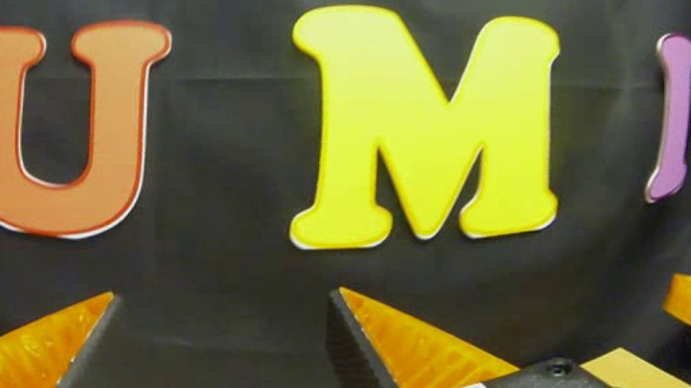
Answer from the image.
From the camera, how far is point (342,162)?
around 17.9 inches
Tell me how far into the scene point (90,152) sits, measured from the camera.
around 15.9 inches
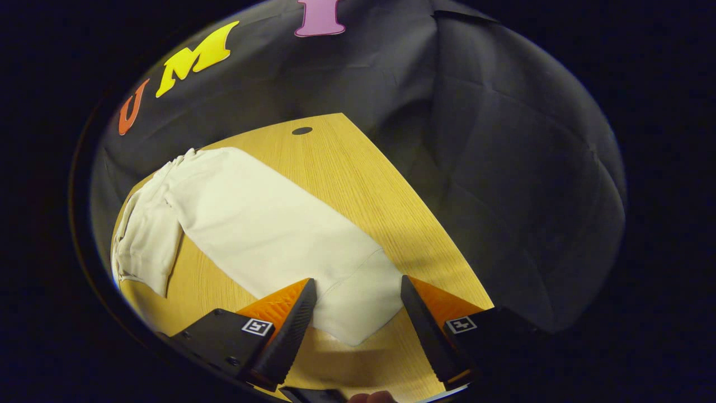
From the camera, how far is the pale wooden desk located at (347,167)?
around 10.2 inches
Tell me how far into the scene point (253,108) sits, measured from the camera.
around 16.9 inches
